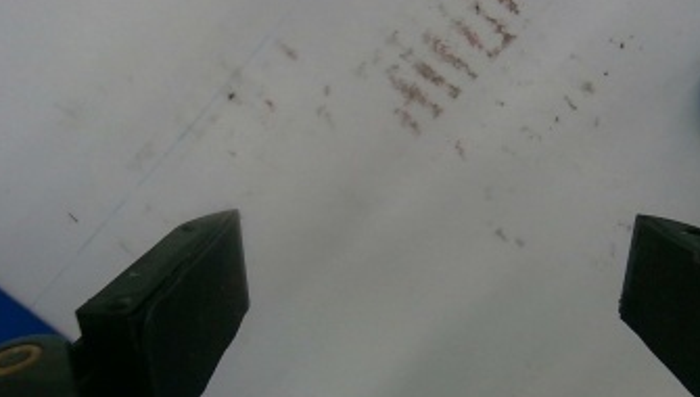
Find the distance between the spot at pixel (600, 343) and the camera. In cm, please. 21.5 cm.
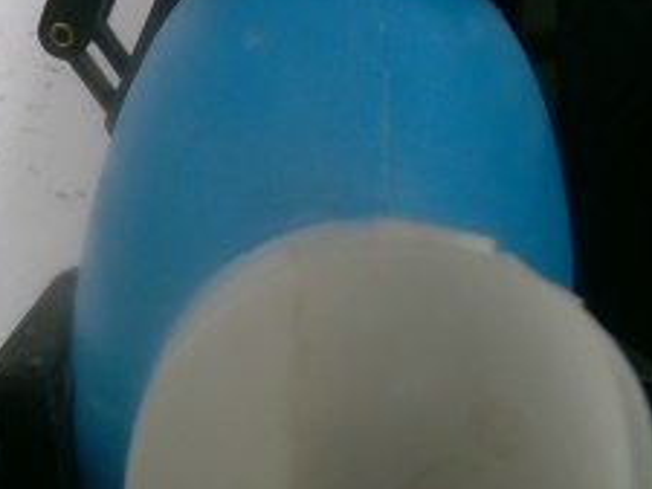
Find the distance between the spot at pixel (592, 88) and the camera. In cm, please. 44.8 cm.
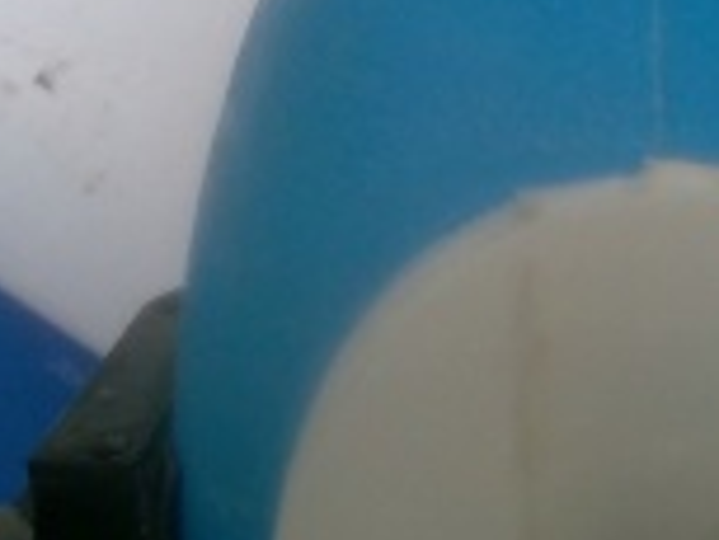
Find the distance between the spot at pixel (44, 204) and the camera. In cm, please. 39.3 cm.
